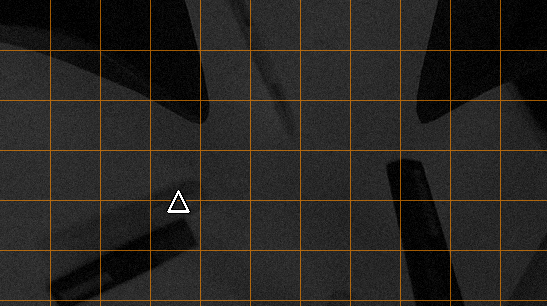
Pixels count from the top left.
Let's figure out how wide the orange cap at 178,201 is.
0.9 inches.

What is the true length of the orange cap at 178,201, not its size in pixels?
1.8 inches.

